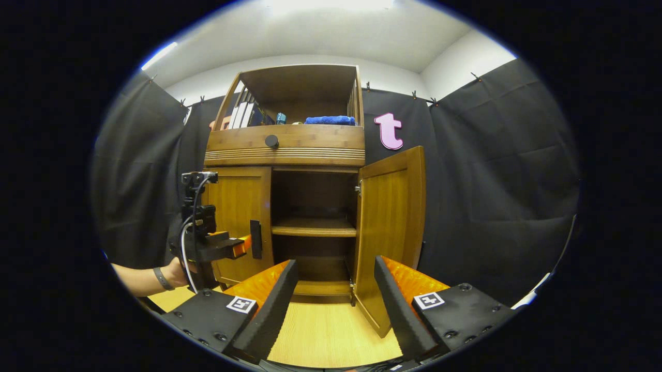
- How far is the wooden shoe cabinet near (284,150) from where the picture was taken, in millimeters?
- Roughly 475 mm
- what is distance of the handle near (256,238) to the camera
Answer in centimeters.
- Roughly 42.3 cm
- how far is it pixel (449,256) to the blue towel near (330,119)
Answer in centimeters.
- Roughly 106.2 cm
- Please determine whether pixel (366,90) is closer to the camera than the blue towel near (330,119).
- No
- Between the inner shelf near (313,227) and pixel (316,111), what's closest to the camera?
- The inner shelf near (313,227)
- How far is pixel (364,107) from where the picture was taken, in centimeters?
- Roughly 101.2 cm
